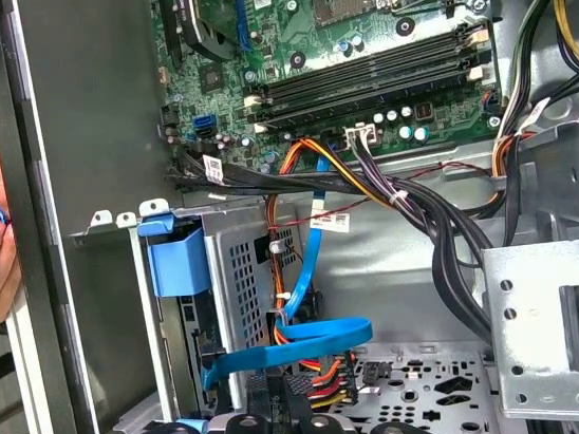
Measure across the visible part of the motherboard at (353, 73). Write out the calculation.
True size ≈ 24.8 cm
Opposite edges: (159, 73), (497, 73)
Apparent size = 497 - 159 = 338 px
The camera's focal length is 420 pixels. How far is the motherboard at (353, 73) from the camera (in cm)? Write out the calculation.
Distance = focal length · true size / apparent size = 420 · 24.8 / 338 = 30.8 cm
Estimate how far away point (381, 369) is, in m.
0.29
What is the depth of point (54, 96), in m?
0.23
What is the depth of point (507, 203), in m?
0.21
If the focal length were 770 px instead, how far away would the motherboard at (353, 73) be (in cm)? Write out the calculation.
Distance = focal length · true size / apparent size = 770 · 24.8 / 338 = 56.5 cm
